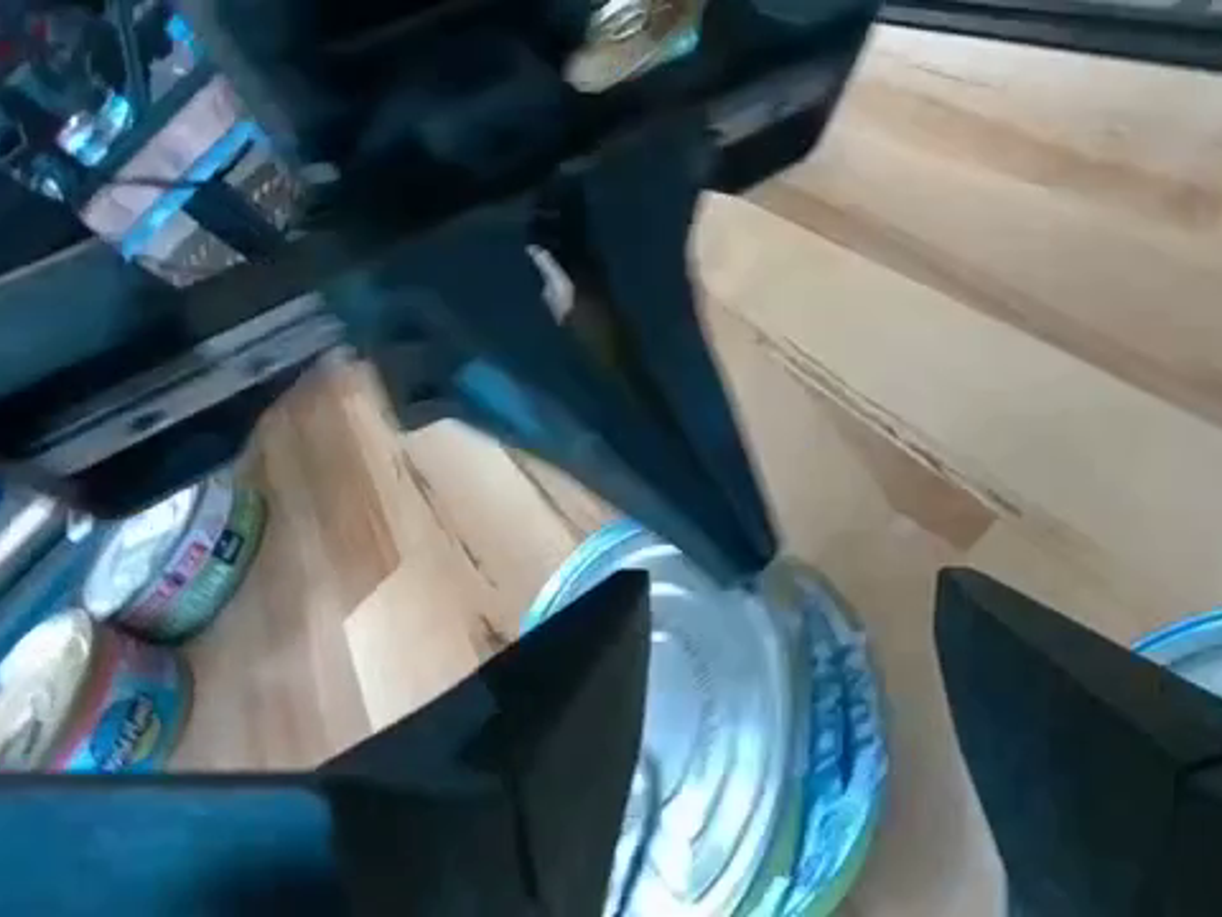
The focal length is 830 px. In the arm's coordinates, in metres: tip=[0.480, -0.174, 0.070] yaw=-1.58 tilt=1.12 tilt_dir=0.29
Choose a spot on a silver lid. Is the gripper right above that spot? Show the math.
Silver lid: pixel (714, 765)
Spot straight below the gripper: (995, 779)
Offset right in the image ≈ -0.036 m
Offset up in the image ≈ -0.004 m
Image right, in the arm's axes = (cos(yaw), sin(yaw)) = (cos(-1.58), sin(-1.58)) = (-0.009, -1.000)
Image up, in the arm's axes = (-sin(yaw), cos(yaw)) = (1.000, -0.009)
Move = offset right × image right + offset up × image up = -0.036 × (-0.009, -1.000) + (-0.004) × (1.000, -0.009) = (-0.004, 0.036) m
Goal = tip + move = (0.480, -0.174) + (-0.004, 0.036) = (0.476, -0.138) m
Distance to move = √((-0.004)² + 0.036²) = 0.036 m
Lined up (within 0.02 m)? 0.036 ≥ 0.02, so no
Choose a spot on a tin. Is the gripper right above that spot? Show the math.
Tin: pixel (87, 704)
Spot straight below the gripper: (995, 779)
Offset right in the image ≈ -0.309 m
Offset up in the image ≈ 0.067 m
Image right, in the arm's axes = (cos(yaw), sin(yaw)) = (cos(-1.58), sin(-1.58)) = (-0.009, -1.000)
Image up, in the arm's axes = (-sin(yaw), cos(yaw)) = (1.000, -0.009)
Move = offset right × image right + offset up × image up = -0.309 × (-0.009, -1.000) + 0.067 × (1.000, -0.009) = (0.070, 0.308) m
Goal = tip + move = (0.480, -0.174) + (0.070, 0.308) = (0.550, 0.134) m
Distance to move = √(0.070² + 0.308²) = 0.316 m
Lined up (within 0.02 m)? 0.316 ≥ 0.02, so no
